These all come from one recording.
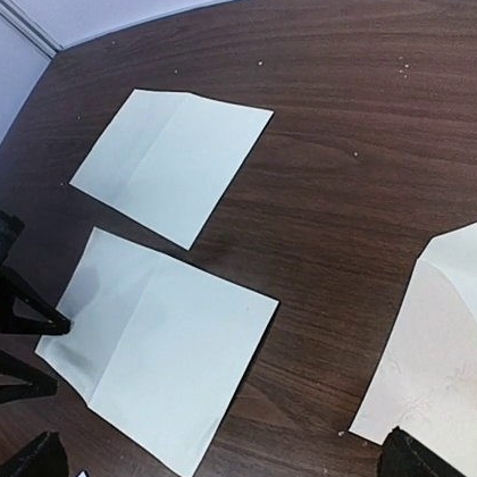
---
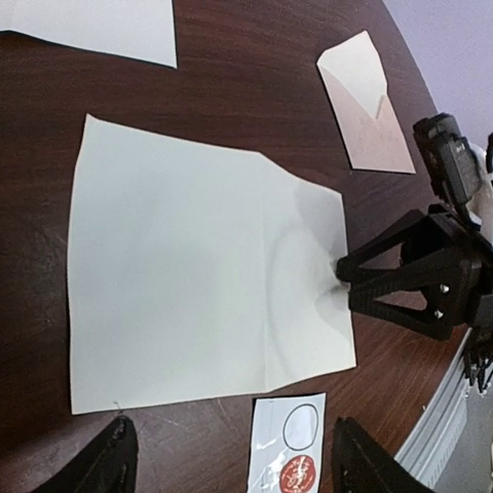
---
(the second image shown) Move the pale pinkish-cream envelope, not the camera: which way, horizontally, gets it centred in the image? left
